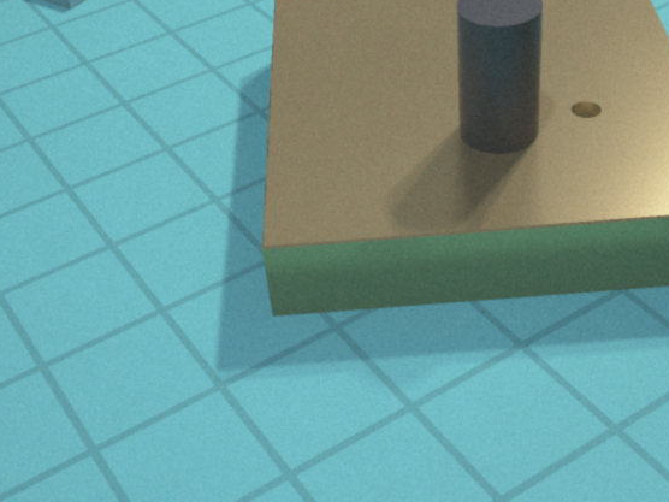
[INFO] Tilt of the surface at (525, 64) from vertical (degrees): 0 degrees
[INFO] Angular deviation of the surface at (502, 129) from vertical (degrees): 0 degrees
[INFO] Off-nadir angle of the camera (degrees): 50 degrees
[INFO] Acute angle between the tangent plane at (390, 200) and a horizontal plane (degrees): 0 degrees
